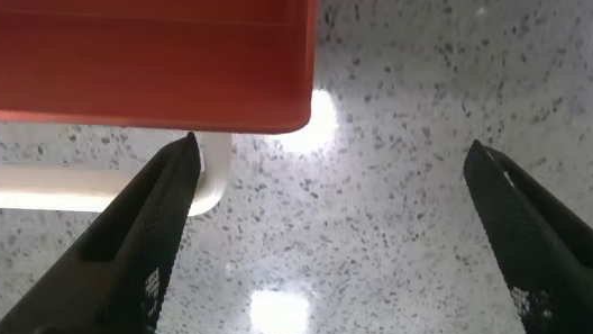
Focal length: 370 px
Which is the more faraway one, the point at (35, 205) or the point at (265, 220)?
point at (265, 220)
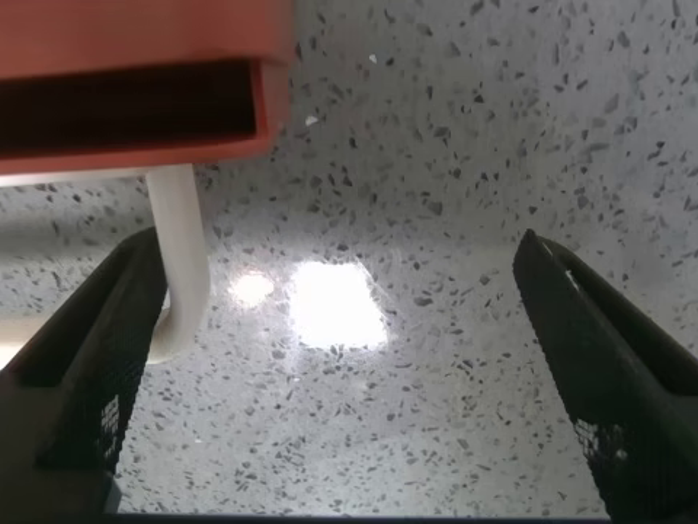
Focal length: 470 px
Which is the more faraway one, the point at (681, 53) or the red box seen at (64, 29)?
point at (681, 53)
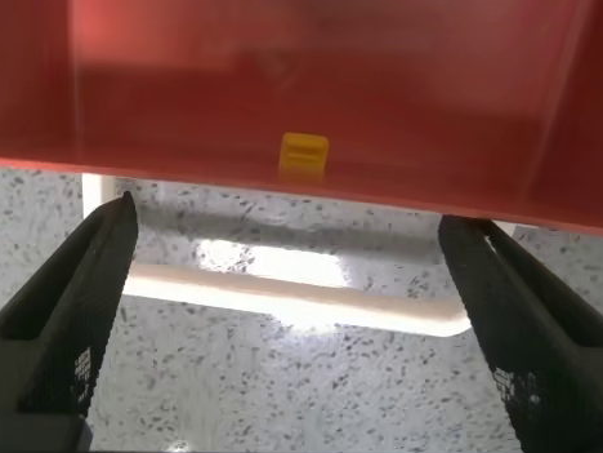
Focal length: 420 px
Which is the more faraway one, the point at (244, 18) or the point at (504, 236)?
point at (244, 18)
